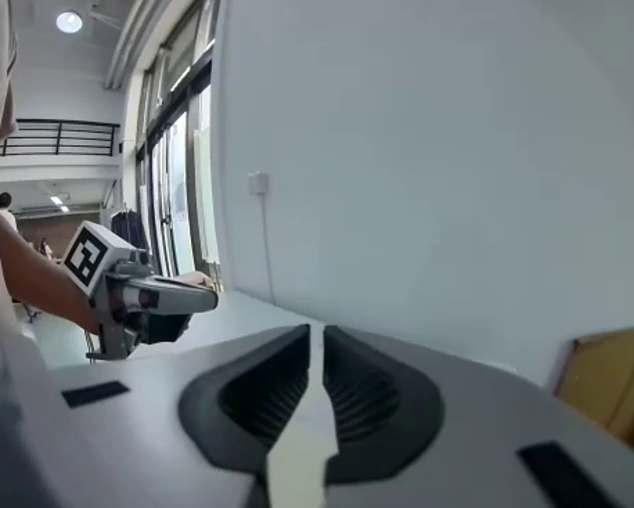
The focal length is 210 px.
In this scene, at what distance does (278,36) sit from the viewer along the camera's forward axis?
0.614 meters

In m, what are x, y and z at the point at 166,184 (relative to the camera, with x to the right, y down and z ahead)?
(-1.750, -0.749, 2.026)

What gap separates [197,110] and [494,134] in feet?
7.367

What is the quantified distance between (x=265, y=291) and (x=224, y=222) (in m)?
0.413

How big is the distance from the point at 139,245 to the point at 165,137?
1.507m

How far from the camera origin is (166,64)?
2.050m

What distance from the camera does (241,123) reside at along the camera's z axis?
823 mm

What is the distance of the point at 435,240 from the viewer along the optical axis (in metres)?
0.511

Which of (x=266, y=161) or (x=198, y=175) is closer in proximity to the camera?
(x=266, y=161)

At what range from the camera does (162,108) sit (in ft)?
5.885

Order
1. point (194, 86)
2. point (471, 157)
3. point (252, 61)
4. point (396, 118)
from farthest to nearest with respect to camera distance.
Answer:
point (194, 86) → point (252, 61) → point (396, 118) → point (471, 157)

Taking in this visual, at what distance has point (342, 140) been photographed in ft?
1.930

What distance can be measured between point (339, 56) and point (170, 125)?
7.983ft

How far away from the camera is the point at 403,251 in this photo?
56.2 cm

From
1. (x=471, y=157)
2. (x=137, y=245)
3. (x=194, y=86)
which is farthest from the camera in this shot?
(x=137, y=245)

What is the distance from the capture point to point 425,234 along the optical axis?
521mm

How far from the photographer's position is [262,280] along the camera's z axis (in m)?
0.928

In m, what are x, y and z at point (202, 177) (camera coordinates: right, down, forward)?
(-1.002, -0.638, 1.604)

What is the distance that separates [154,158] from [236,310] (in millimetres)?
2890

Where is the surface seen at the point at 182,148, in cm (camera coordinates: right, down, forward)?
(-141.8, -104.9, 177.1)

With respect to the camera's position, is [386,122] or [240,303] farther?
[240,303]

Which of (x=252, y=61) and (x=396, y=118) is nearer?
(x=396, y=118)

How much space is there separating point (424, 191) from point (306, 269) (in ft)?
1.548
